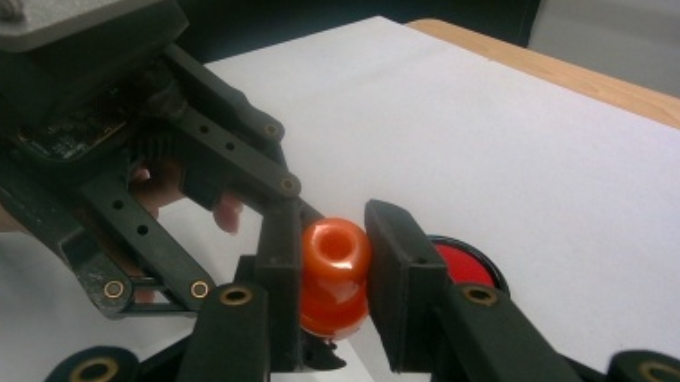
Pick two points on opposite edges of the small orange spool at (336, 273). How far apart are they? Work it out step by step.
Actual size ≈ 3.1 cm
Edge pixels: (334, 339), (338, 219)
Size in pixels = √((338 − 334)² + (339 − 219)²) = 120 px
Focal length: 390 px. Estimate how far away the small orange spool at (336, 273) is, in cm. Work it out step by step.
Depth = focal length × actual size ÷ size in pixels = 390 × 3.1 ÷ 120 = 10.1 cm
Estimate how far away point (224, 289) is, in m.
0.072
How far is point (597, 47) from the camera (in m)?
1.381
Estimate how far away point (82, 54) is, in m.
0.084
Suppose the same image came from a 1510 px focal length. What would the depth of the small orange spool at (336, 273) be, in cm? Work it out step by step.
Depth = focal length × actual size ÷ size in pixels = 1510 × 3.1 ÷ 120 = 39.0 cm
